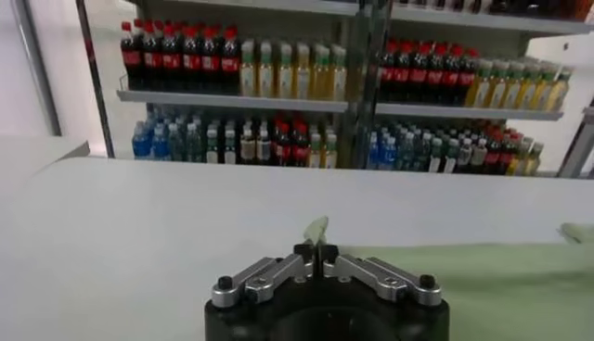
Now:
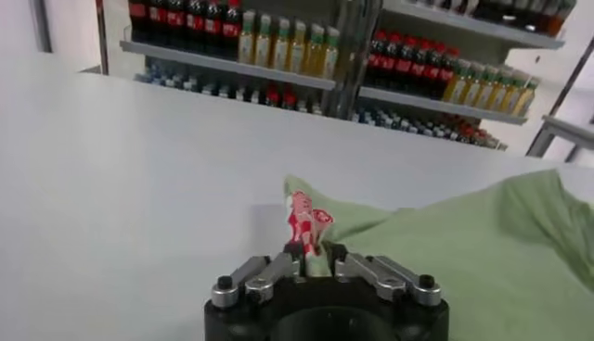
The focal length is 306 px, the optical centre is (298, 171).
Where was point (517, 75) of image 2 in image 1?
[546, 68]
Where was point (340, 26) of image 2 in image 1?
[344, 43]
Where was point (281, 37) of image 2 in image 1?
[284, 64]
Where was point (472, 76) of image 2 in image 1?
[496, 76]
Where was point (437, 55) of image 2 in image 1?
[455, 58]
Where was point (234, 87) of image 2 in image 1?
[240, 121]
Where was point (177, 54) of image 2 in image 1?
[177, 97]
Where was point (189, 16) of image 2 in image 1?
[186, 56]
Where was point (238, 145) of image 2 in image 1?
[256, 246]
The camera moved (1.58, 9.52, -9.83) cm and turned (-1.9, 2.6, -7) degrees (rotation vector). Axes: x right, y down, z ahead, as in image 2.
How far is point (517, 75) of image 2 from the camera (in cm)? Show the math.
Same point in image 1: (546, 68)
Lens distortion: small
Corrected for the turn = (546, 68) rotated by (1.9, -2.6, 7) degrees = (537, 90)
Disparity in x = 537 − 517 = 20 px
Pixels from centre = 537 − 298 = 239 px
Depth = (focal length × move right − pixels from centre × move ahead) ÷ disparity = (306 × 1.58 − 239 × (-9.83)) ÷ 20 = (483.48 − (-2349.37)) ÷ 20 = 2832.85 ÷ 20 = 141.6 cm
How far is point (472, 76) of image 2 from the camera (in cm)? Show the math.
Same point in image 1: (496, 76)
Lens distortion: small
Corrected for the turn = (496, 76) rotated by (1.9, -2.6, 7) degrees = (489, 91)
Disparity in x = 489 − 472 = 17 px
Pixels from centre = 489 − 298 = 191 px
Depth = (focal length × move right − pixels from centre × move ahead) ÷ disparity = (306 × 1.58 − 191 × (-9.83)) ÷ 17 = (483.48 − (-1877.53)) ÷ 17 = 2361.01 ÷ 17 = 138.9 cm
